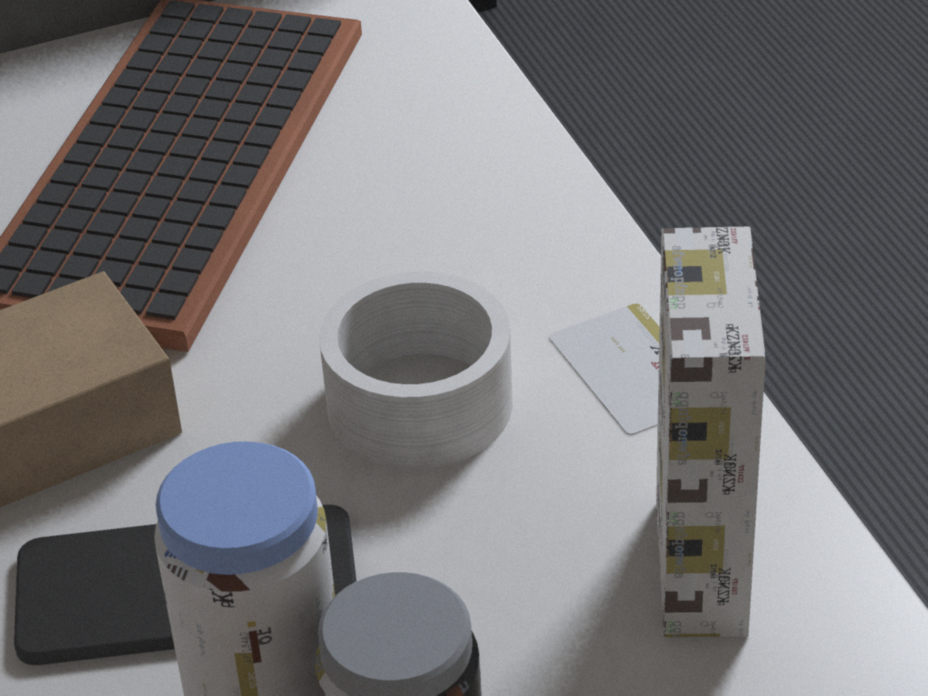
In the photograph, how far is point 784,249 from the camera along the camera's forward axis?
2.50 meters

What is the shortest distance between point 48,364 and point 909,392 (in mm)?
1383

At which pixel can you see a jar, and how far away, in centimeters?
(243, 570), 89.0 centimeters

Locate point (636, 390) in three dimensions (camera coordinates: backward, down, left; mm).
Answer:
(-1142, 21, -87)

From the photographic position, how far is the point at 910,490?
2212 mm

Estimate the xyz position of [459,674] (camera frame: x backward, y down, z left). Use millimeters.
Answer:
(-889, 128, 2)

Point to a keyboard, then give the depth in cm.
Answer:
(177, 160), 127.7 cm

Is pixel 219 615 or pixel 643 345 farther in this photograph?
pixel 643 345

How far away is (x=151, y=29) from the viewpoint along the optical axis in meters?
1.38

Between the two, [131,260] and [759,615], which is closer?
[759,615]

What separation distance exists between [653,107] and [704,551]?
1771 mm

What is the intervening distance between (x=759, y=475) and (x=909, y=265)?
4.672ft

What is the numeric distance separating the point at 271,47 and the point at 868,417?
1097 millimetres

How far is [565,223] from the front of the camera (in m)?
1.25

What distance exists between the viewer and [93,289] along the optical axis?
3.745ft

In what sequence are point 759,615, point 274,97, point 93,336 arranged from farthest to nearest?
point 274,97 > point 93,336 > point 759,615

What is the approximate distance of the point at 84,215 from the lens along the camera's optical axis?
124.3 centimetres

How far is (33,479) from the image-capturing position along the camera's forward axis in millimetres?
1099

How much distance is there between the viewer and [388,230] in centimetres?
124.9
